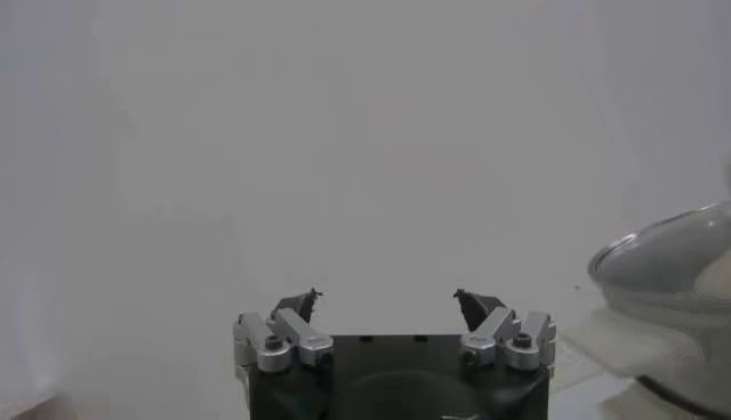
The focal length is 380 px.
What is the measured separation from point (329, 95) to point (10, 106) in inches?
17.46

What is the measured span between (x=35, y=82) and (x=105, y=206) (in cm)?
19.7

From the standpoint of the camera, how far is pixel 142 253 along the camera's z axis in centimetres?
54.3

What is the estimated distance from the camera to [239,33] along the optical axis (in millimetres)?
553

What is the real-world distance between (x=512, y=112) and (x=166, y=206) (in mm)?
542

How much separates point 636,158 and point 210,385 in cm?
75.4

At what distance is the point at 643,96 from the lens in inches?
23.59

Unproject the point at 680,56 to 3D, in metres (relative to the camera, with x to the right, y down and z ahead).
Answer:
(0.511, -0.253, 0.608)

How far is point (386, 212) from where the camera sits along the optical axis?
58.5 cm

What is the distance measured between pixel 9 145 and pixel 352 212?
1.607ft

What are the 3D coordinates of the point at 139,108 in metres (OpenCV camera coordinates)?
(-0.326, -0.147, 0.533)

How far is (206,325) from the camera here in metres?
0.562

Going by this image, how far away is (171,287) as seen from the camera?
0.549m

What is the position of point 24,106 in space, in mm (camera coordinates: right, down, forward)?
(-480, -147, 521)

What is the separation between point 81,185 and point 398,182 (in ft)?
1.503

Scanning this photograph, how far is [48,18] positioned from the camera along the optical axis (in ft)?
1.726

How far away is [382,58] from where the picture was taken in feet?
1.911

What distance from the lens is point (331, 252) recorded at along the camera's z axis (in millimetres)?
578
